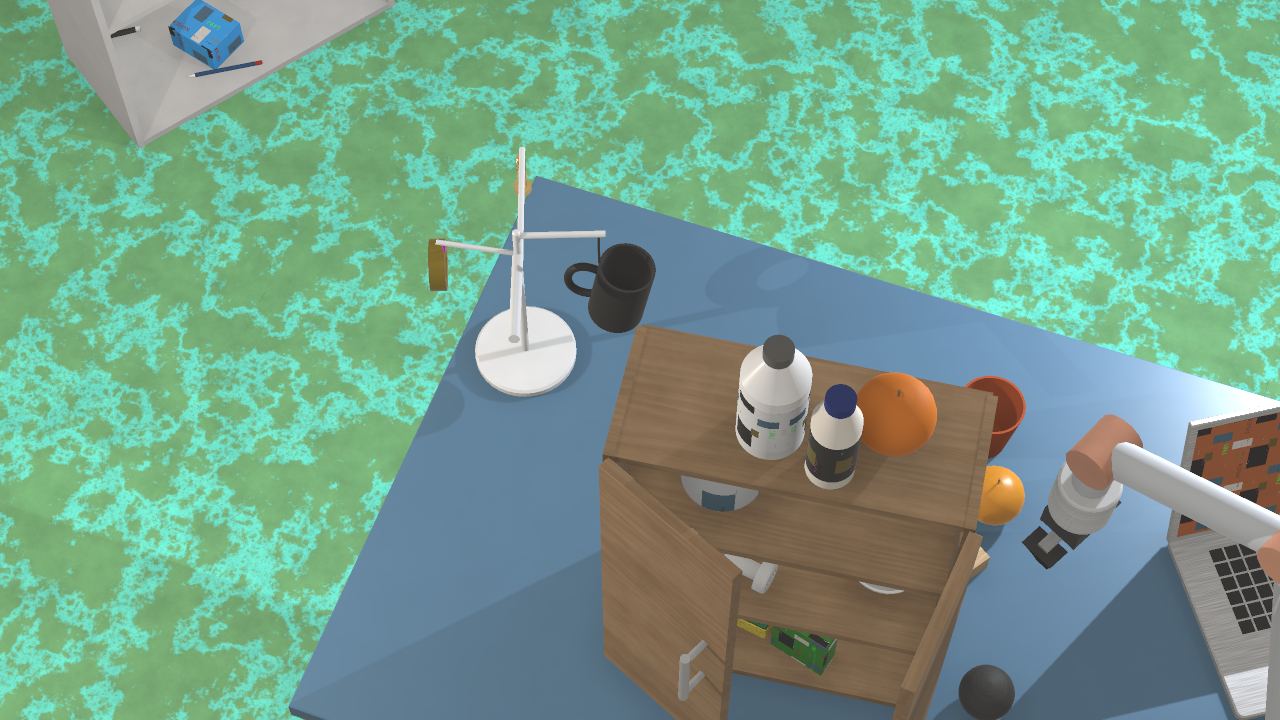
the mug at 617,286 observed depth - 2.74 metres
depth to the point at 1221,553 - 2.68 metres
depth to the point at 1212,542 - 2.69 metres
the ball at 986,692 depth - 2.54 metres
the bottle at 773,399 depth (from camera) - 2.11 metres
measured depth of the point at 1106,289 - 3.67 metres
